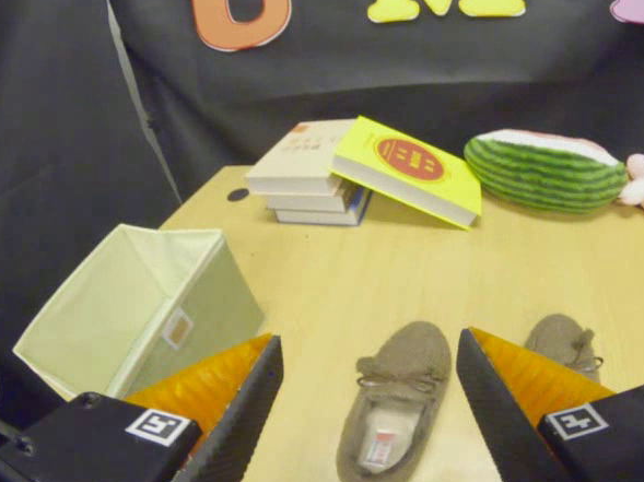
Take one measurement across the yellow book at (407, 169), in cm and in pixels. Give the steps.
True size ≈ 25.9 cm
Edges: (340, 141), (480, 201)
Apparent size = sqrt((480 - 340)^2 + (201 - 141)^2) = 152 px
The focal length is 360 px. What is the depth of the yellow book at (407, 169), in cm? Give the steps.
Depth = focal length * true size / apparent size = 360 * 25.9 / 152 = 61.3 cm
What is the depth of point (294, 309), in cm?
46.6
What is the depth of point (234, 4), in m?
0.720
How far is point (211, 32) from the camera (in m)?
0.772
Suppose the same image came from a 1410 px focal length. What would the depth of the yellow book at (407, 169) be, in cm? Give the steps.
Depth = focal length * true size / apparent size = 1410 * 25.9 / 152 = 240.3 cm
